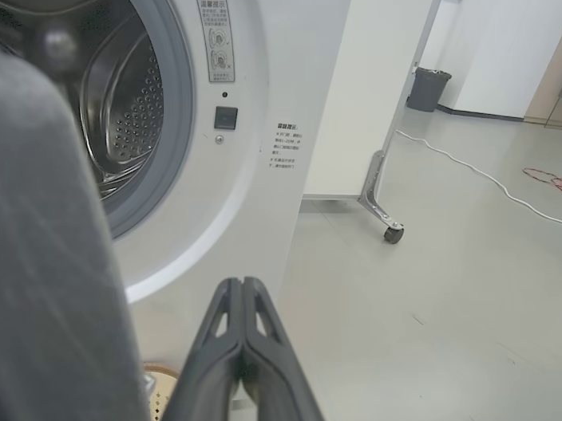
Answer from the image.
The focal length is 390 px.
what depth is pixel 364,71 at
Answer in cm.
Depth: 112.3cm.
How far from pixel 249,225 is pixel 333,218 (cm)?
roughly 89.6cm
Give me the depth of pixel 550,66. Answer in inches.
Its depth is about 123.3in.
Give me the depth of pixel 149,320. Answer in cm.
Looks like 45.7cm.
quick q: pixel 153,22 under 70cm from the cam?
Yes.
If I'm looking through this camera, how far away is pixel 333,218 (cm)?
The camera is 130.3cm from pixel 333,218.
